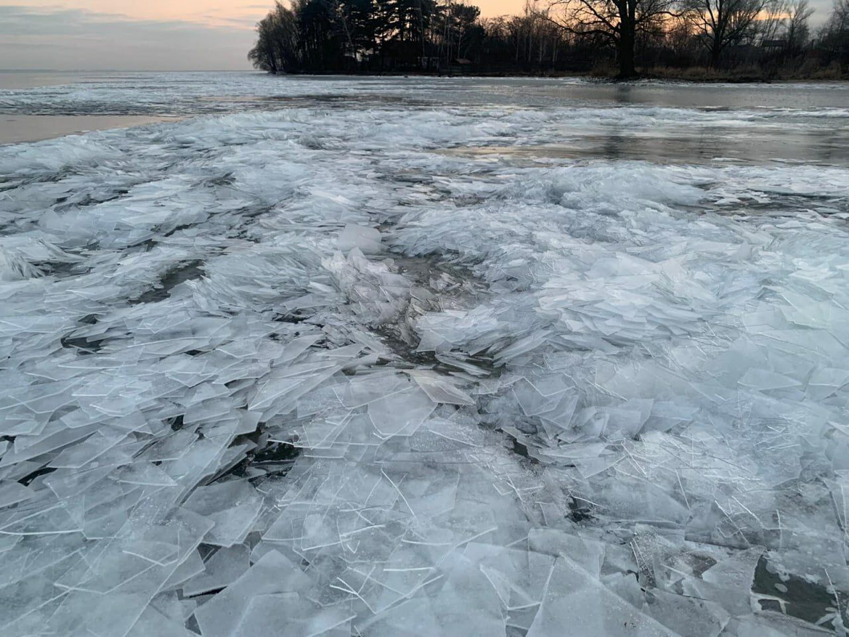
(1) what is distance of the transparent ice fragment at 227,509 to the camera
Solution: roughly 168.4 centimeters
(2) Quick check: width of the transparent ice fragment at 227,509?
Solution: roughly 19.8 centimeters
